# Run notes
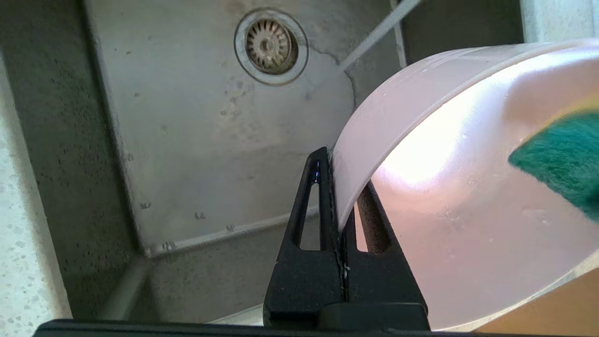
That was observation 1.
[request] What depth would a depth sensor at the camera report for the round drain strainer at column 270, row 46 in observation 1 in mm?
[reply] The round drain strainer at column 270, row 46 in observation 1 sits about 479 millimeters away.
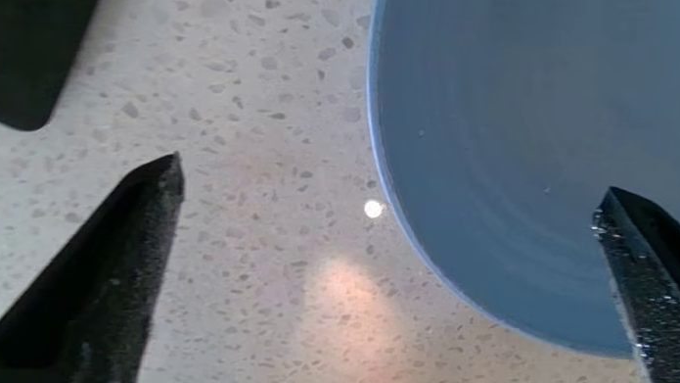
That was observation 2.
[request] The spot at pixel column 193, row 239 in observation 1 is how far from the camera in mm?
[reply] It's about 442 millimeters away.
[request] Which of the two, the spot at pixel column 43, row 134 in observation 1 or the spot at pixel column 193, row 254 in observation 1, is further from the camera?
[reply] Farther: the spot at pixel column 193, row 254 in observation 1
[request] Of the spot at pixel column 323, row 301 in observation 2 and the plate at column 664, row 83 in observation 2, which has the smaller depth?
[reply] It looks like the plate at column 664, row 83 in observation 2 is nearer.
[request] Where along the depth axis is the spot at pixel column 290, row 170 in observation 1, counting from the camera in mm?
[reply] Somewhere near 494 millimeters.
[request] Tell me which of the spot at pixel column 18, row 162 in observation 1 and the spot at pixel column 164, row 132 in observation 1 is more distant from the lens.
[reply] The more distant is the spot at pixel column 164, row 132 in observation 1.
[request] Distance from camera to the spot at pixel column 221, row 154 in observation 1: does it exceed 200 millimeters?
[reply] Yep
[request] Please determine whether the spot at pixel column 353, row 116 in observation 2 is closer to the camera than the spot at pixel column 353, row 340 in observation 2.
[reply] Yep
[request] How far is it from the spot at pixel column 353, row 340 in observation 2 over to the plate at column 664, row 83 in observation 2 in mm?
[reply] Roughly 138 millimeters.
